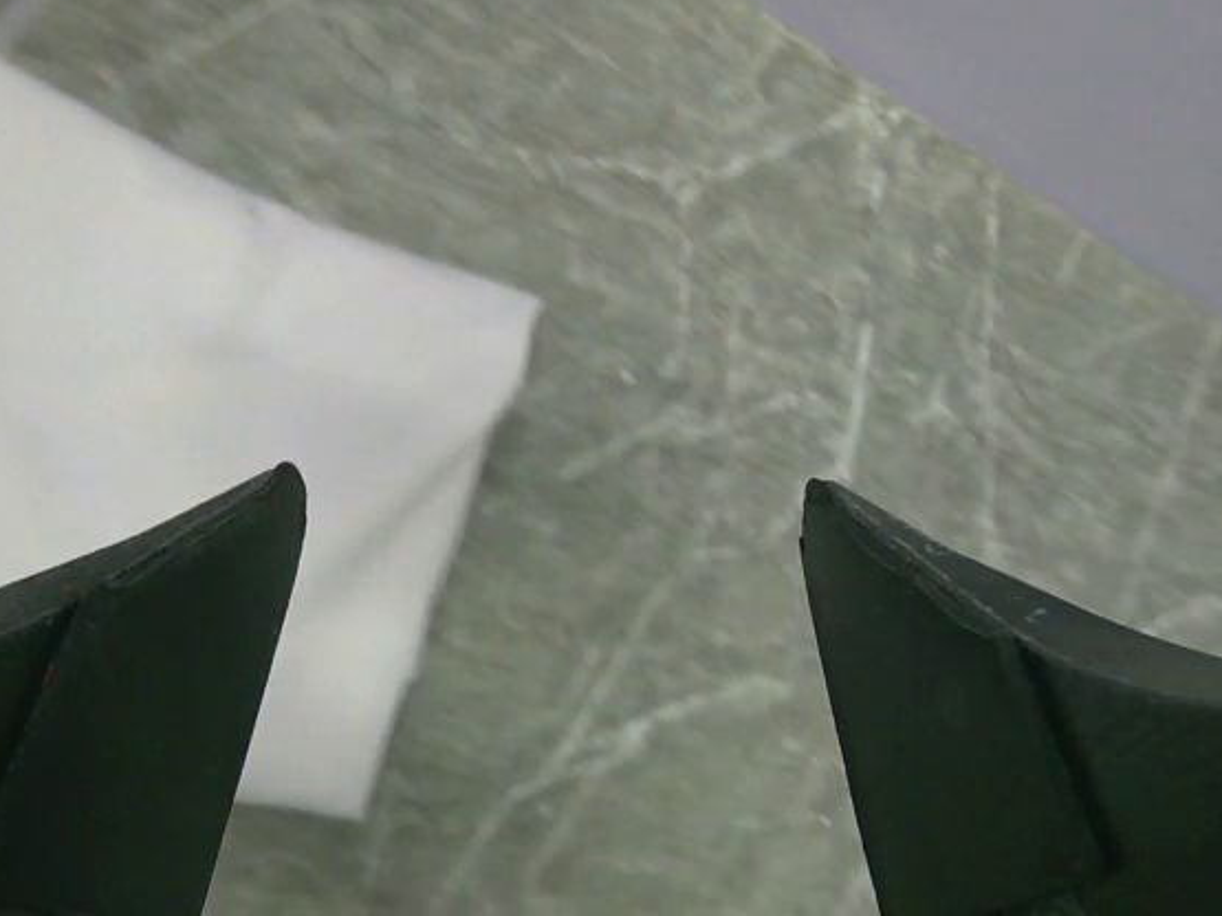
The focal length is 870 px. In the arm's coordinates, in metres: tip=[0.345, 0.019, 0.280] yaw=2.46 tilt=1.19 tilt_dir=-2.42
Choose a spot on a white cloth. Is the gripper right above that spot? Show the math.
White cloth: pixel (119, 333)
Spot straight below the gripper: (374, 565)
Offset right in the image ≈ -0.094 m
Offset up in the image ≈ 0.077 m
Image right, in the arm's axes = (cos(yaw), sin(yaw)) = (cos(2.46), sin(2.46)) = (-0.777, 0.630)
Image up, in the arm's axes = (-sin(yaw), cos(yaw)) = (-0.630, -0.777)
Move = offset right · image right + offset up · image up = -0.094 · (-0.777, 0.630) + 0.077 · (-0.630, -0.777) = (0.025, -0.119) m
New position = tip + move = (0.345, 0.019) + (0.025, -0.119) = (0.370, -0.100) m
Length of the move = √(0.025² + (-0.119)²) = 0.122 m
Lined up (within 0.02 m)? 0.122 ≥ 0.02, so no
